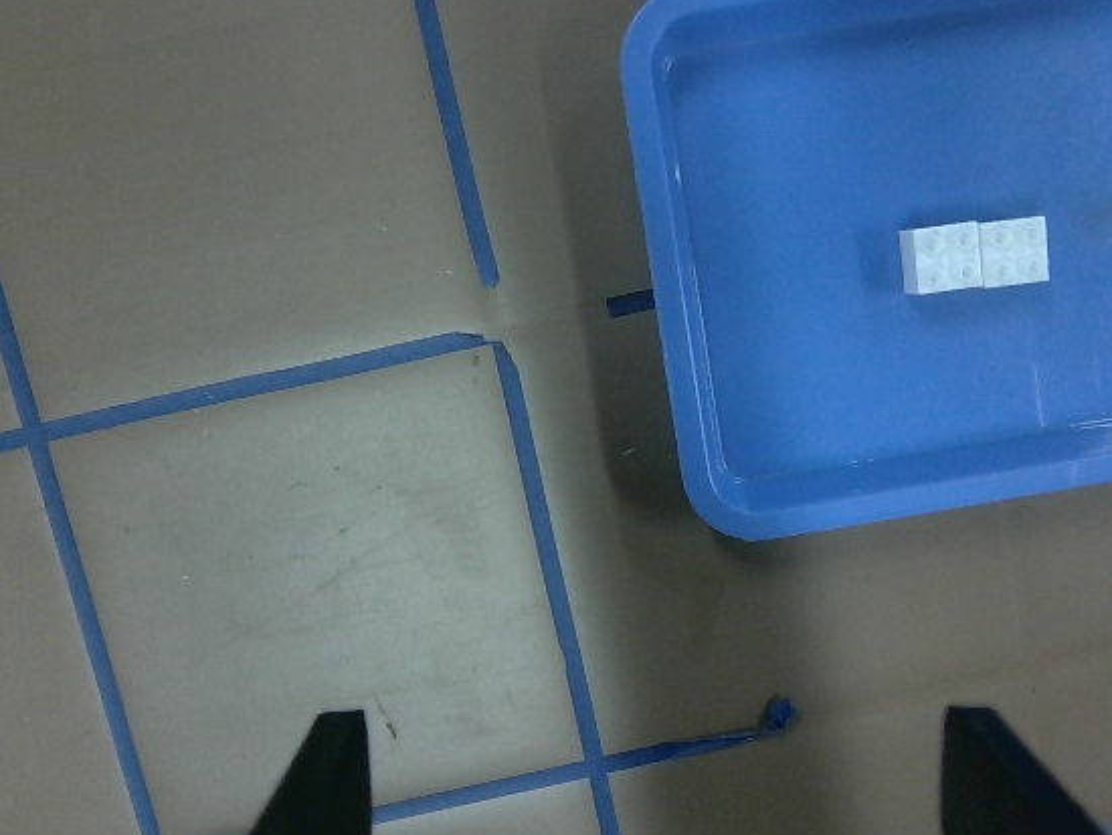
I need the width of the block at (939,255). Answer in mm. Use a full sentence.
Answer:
The estimated width of the block at (939,255) is 36 millimeters.
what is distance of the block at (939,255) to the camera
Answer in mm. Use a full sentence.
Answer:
Seen from the camera, the block at (939,255) lies at a depth of 459 millimeters.
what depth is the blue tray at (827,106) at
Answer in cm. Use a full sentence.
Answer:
The blue tray at (827,106) appears at a camera distance of 46.9 centimeters.
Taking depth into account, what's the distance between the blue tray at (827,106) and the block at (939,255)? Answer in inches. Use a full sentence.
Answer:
The distance of the blue tray at (827,106) from the block at (939,255) is about 3.6 inches.
